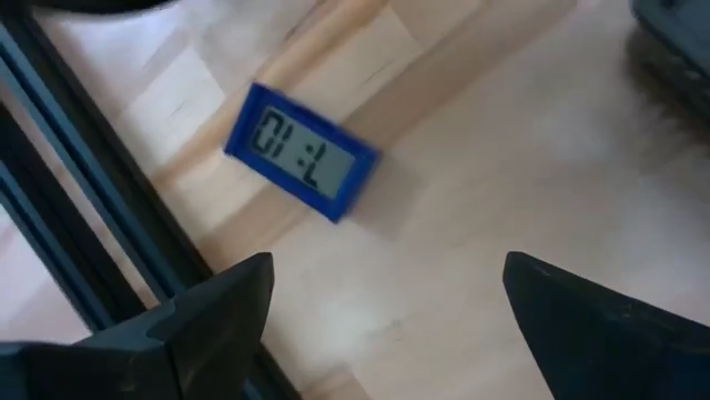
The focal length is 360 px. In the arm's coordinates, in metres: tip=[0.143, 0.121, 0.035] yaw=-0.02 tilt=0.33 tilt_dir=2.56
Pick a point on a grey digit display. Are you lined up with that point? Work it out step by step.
Grey digit display: pixel (284, 142)
Going straight down, the gripper lands at: (413, 227)
Offset right in the image ≈ -0.054 m
Offset up in the image ≈ 0.037 m
Image right, in the arm's axes = (cos(yaw), sin(yaw)) = (cos(-0.02), sin(-0.02)) = (1.000, -0.020)
Image up, in the arm's axes = (-sin(yaw), cos(yaw)) = (0.020, 1.000)
Move = offset right × image right + offset up × image up = -0.054 × (1.000, -0.020) + 0.037 × (0.020, 1.000) = (-0.053, 0.038) m
Goal = tip + move = (0.143, 0.121) + (-0.053, 0.038) = (0.090, 0.159) m
Distance to move = √((-0.053)² + 0.038²) = 0.065 m
Lined up (within 0.02 m)? 0.065 ≥ 0.02, so no
